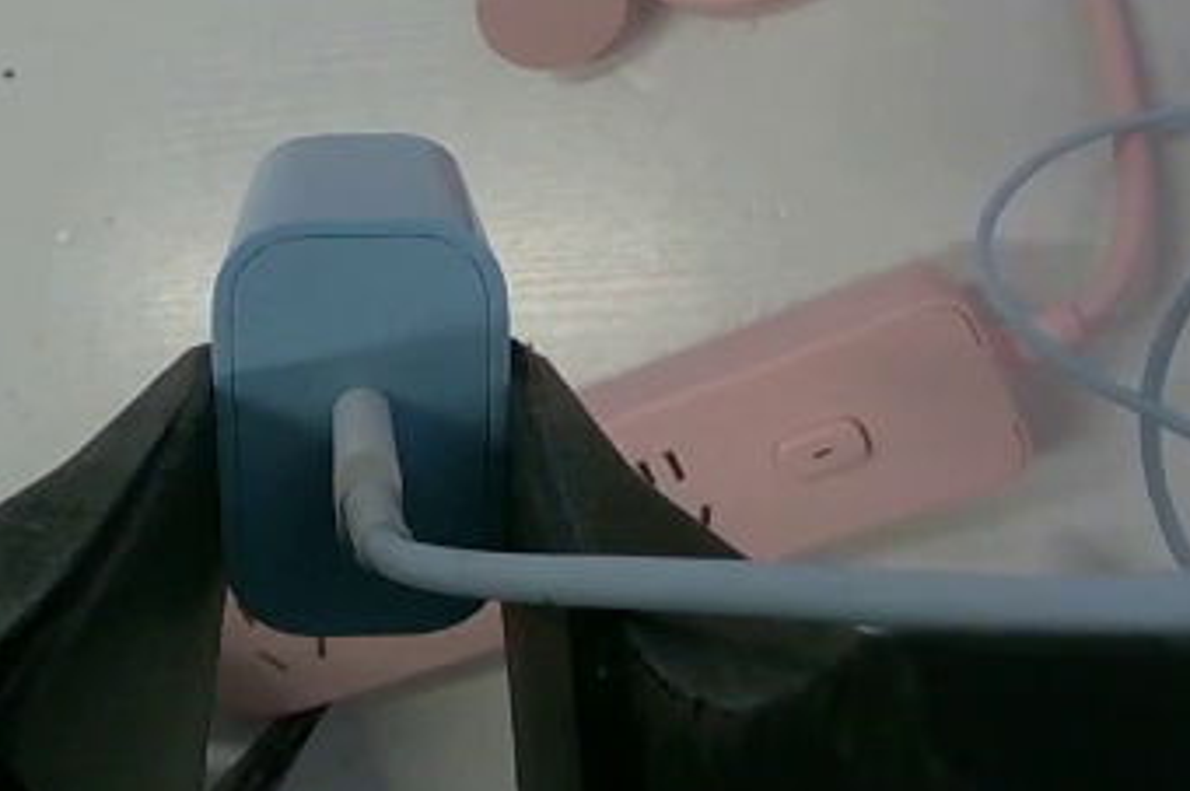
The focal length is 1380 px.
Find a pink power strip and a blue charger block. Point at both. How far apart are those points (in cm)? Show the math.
Pink power strip: at (845, 418), depth ≈ 29.5 cm
Blue charger block: at (362, 278), depth ≈ 12.4 cm
Difference in the image plane ≈ 10.4 cm
Depth difference = 29.5 − 12.4 = 17.1 cm
Straight-line distance = √(difference in the image plane² + depth difference²) = √(10.4² + 17.1²) = 20.0 cm
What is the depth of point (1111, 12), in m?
0.300
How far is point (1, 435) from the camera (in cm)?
41.0
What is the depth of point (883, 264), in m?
0.315
